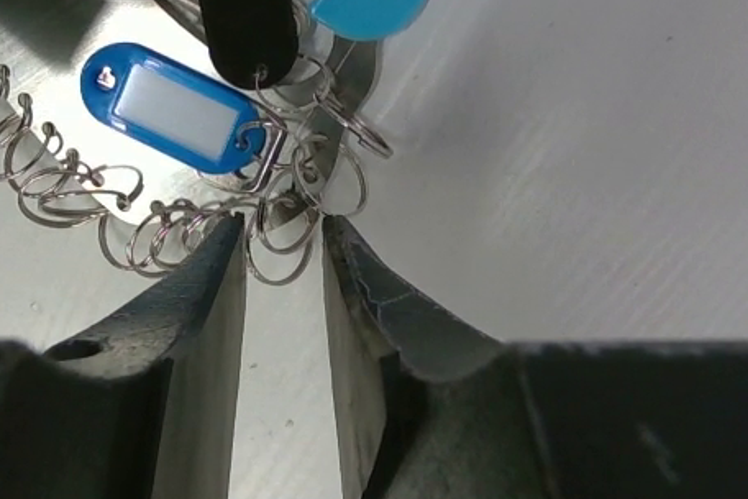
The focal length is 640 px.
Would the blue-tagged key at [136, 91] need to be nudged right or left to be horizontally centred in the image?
Right.

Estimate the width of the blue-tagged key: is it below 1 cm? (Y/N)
N.

